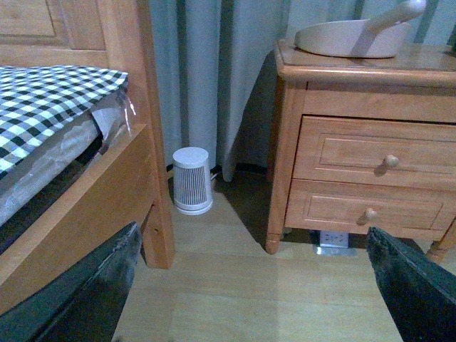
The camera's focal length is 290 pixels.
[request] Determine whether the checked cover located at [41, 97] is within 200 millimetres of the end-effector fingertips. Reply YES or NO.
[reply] NO
